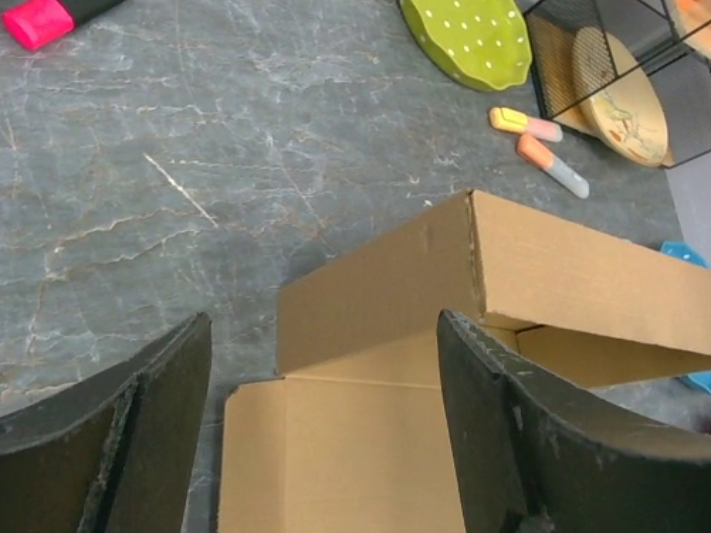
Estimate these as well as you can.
The z-distance from the camera to point 138,95 is 14.5 inches.
The camera depth at point 453,12 is 24.1 inches.
distance from point 281,523 to point 135,19 is roughly 14.0 inches
Along the depth axis, point 135,19 lies beyond point 122,352 by 2.6 inches.
The straight-line distance between point 453,12 and point 190,433 is 23.6 inches.
Along the camera's viewing axis, point 281,523 is 13.5 inches out.
Relative to the camera, point 576,416 sits at a depth of 3.3 inches.
The distance separating point 576,416 and point 122,352 is roughly 11.4 inches.
